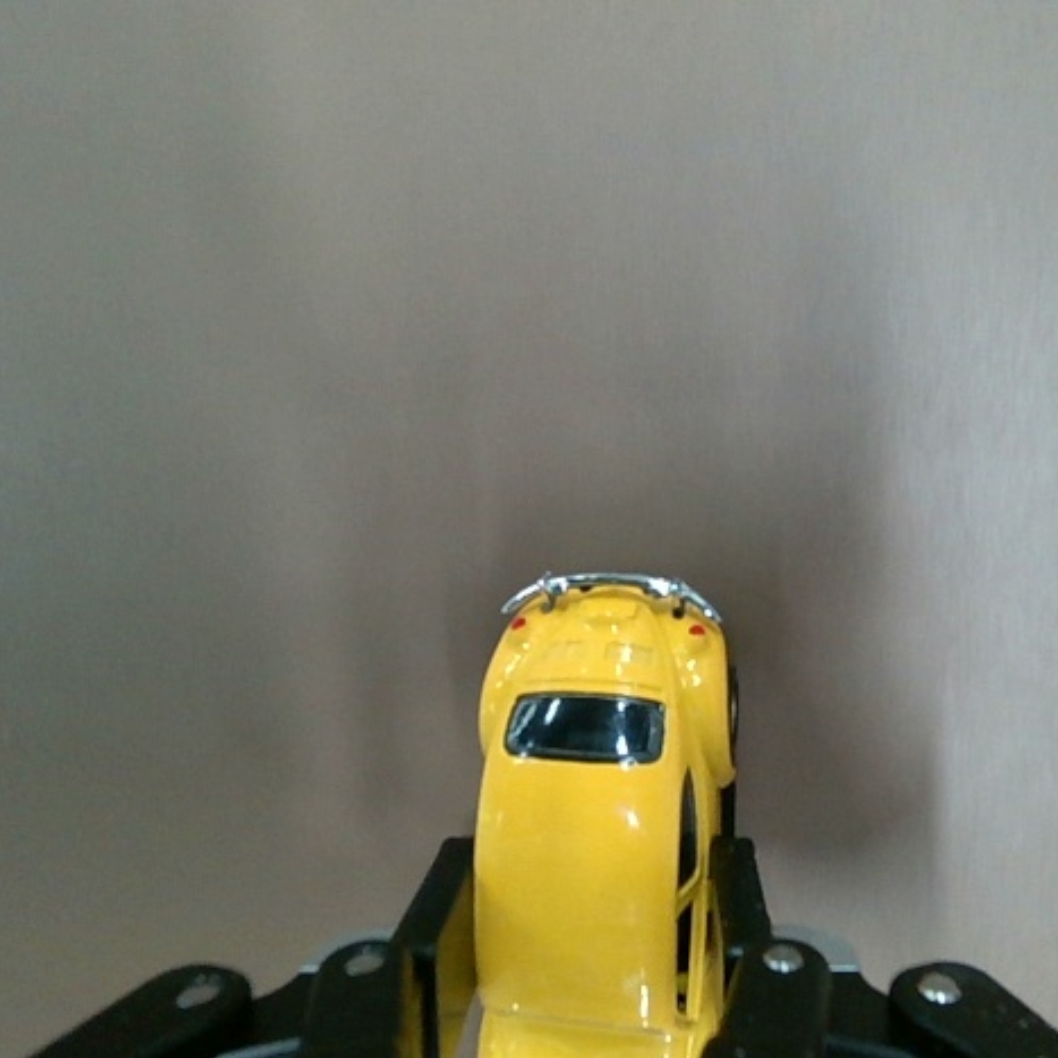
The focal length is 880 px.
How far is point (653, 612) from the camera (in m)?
0.152
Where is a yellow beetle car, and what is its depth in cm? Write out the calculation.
Pixel: (606, 723)
Opposite edges: (477, 827), (715, 835)
Size in pixels = √((715 - 477)² + (835 - 827)²) = 238 px
True size ≈ 3.9 cm
Depth = focal length · true size / size in pixels = 880 · 3.9 / 238 = 14.4 cm
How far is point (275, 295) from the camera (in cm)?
17.6
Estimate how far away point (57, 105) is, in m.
0.181
